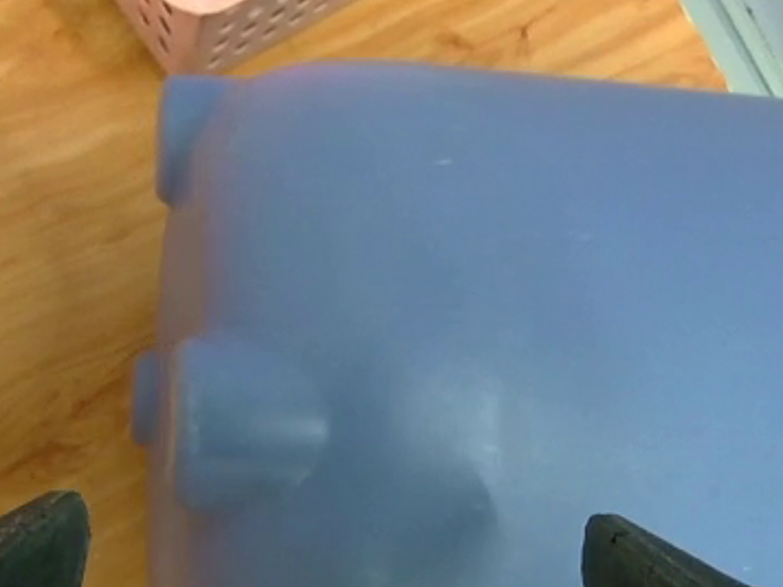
The large blue plastic container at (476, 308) lies roughly 58 mm from the fingertips.
